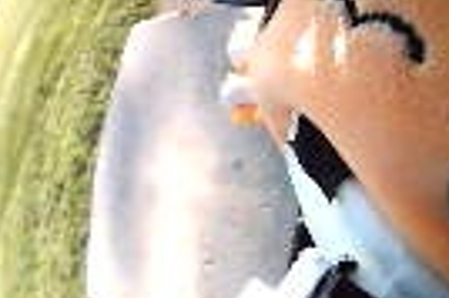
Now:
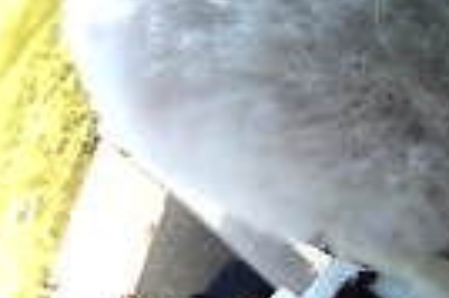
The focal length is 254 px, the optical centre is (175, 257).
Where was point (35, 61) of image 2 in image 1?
[30, 183]
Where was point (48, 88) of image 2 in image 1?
[48, 210]
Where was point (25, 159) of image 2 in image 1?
[44, 284]
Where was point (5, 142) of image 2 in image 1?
[22, 267]
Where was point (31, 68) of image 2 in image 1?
[29, 190]
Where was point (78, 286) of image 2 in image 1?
out of view
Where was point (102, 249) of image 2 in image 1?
out of view
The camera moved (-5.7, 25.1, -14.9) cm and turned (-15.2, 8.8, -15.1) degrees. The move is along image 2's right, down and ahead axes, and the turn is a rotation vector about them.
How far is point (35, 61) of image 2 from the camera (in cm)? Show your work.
Same point in image 1: (30, 183)
Lens distortion: too large to triangulate
Estimated depth ≈ 172.8 cm
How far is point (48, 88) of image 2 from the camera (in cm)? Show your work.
Same point in image 1: (48, 210)
Lens distortion: too large to triangulate
Estimated depth ≈ 164.2 cm
